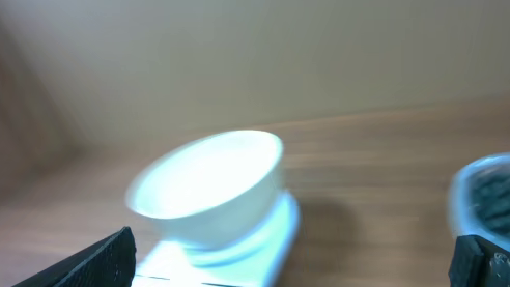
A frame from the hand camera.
The real width of the white bowl near (204, 193) is roughly 5.3 inches.
The distance between the lens and the white scale near (216, 282) is 12.8 inches.
